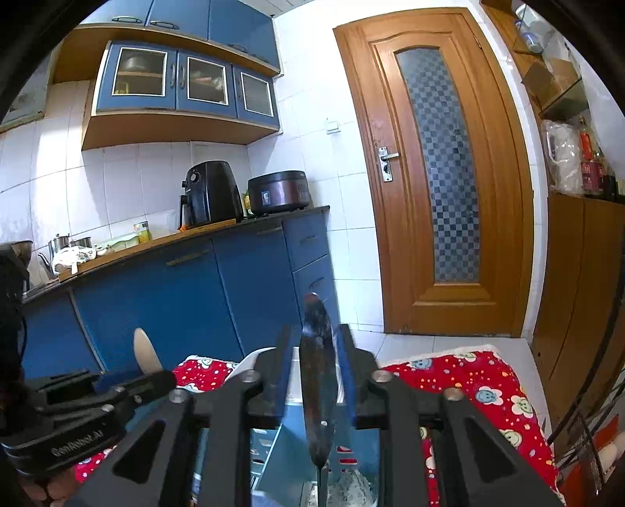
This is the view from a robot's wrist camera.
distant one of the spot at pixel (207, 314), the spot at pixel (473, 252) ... spot at pixel (473, 252)
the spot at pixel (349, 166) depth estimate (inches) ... 46.6
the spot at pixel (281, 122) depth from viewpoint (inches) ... 50.1
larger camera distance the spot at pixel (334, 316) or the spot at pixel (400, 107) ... spot at pixel (334, 316)
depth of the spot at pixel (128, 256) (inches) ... 17.7
